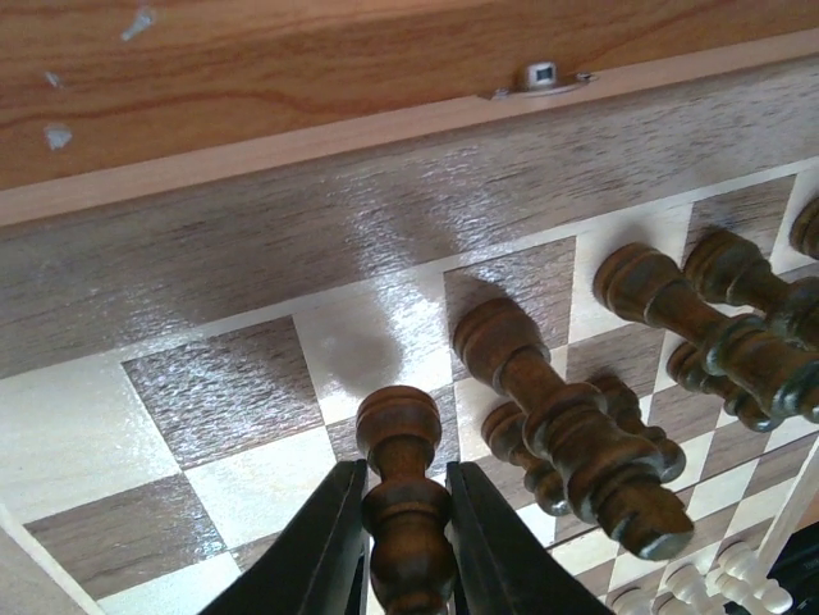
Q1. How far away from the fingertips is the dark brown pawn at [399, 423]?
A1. 0.013 m.

